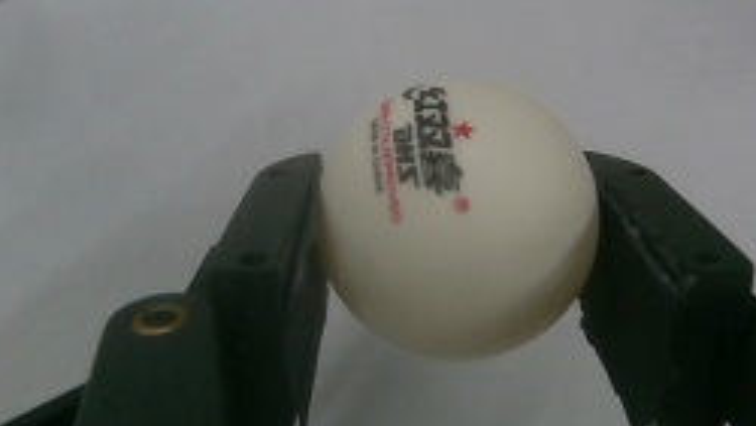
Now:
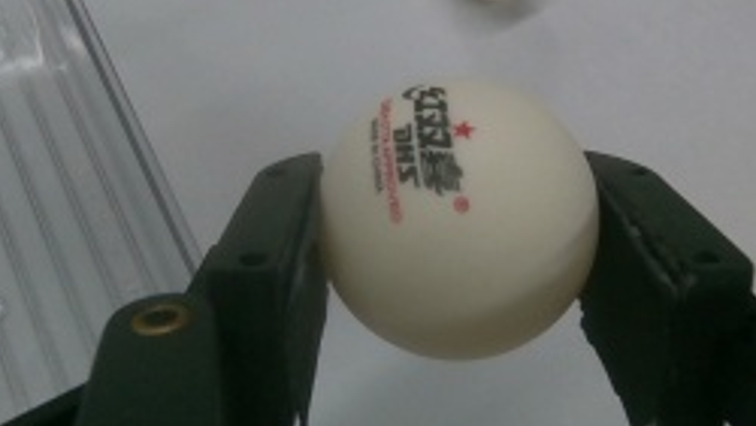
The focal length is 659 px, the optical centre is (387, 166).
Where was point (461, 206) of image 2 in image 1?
moved
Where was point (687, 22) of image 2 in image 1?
out of view
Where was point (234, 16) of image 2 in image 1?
out of view
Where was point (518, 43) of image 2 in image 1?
out of view
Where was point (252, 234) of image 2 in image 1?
on the gripper
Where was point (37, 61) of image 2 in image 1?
out of view
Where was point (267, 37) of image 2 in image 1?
out of view
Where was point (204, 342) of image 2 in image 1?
on the gripper
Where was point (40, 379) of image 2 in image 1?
out of view
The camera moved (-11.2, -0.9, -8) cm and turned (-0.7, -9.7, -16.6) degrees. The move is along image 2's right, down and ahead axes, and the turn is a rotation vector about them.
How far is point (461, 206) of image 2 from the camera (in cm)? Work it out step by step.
In image 1: it moved, so can't triangulate
Depth by eye ≈ 6.8 cm
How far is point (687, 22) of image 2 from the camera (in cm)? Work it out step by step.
In image 1: out of view, so can't triangulate
Depth by eye ≈ 28.1 cm
